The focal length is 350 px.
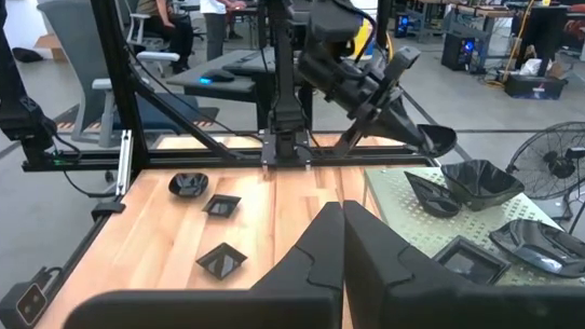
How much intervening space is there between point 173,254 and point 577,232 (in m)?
2.221

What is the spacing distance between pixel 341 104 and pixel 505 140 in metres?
2.812

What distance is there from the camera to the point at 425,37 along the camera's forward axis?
611.0 centimetres

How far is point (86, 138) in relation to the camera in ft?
5.825

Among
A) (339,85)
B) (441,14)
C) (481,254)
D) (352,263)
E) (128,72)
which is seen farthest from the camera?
(441,14)

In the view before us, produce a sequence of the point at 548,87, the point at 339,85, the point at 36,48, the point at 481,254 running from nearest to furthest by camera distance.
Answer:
1. the point at 481,254
2. the point at 339,85
3. the point at 548,87
4. the point at 36,48

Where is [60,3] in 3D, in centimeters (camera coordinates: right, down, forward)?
(-107.4, -74.8, 165.3)

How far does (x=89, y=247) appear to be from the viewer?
623 millimetres

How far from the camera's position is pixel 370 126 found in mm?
488

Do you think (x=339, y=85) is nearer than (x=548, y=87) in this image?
Yes

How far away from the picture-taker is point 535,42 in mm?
3843

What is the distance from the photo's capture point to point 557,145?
5.829ft

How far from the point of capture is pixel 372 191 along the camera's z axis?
52.2cm

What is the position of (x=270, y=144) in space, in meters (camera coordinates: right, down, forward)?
(-0.056, -0.054, 0.917)

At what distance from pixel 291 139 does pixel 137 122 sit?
13.88 inches

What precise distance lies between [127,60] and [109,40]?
0.049 metres

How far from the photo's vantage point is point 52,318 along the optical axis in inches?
19.88

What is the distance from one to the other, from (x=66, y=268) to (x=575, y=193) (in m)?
2.604

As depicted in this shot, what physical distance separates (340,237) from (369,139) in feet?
3.144

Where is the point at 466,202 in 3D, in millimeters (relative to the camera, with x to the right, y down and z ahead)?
(241, 52, 473)

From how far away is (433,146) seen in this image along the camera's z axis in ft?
1.682

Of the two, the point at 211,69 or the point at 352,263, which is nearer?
the point at 352,263

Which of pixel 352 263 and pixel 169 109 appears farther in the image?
pixel 169 109
